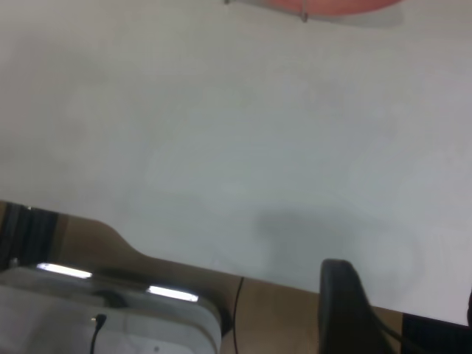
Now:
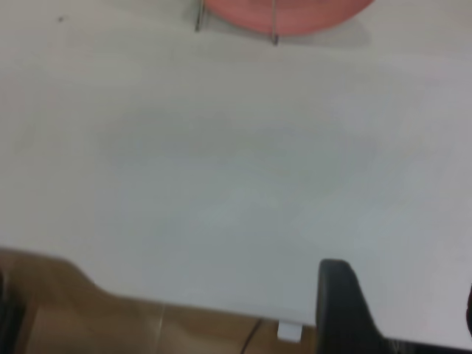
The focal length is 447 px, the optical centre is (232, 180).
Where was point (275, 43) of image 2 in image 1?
[304, 21]
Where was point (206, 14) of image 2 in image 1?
out of view
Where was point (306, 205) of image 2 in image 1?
[319, 189]
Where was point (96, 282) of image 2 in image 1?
[134, 248]
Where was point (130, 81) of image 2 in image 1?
[161, 58]
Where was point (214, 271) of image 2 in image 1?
[234, 244]
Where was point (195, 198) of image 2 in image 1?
[220, 178]
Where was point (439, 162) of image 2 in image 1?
[449, 154]
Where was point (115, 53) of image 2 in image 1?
[147, 27]
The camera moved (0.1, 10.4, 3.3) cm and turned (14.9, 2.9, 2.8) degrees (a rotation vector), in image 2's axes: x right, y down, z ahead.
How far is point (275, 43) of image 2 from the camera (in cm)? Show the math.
Match in image 1: (304, 21)
Lens distortion: small
Corrected for the turn = (304, 21) rotated by (-14.9, -2.9, -2.8) degrees = (273, 141)
Disparity in y = 141 - 43 = 98 px
Pixels from centre = 141 - 180 = -39 px
Depth = (focal length * move down - pixels from centre * move ahead) / disparity = (447 * 10.4 - (-39) * 3.3) / 98 = (4648.8 - (-128.7)) / 98 = 4777.5 / 98 = 48.8 cm
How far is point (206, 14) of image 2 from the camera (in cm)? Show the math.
Match in image 1: out of view, so can't triangulate
Depth by eye ~ 49.6 cm
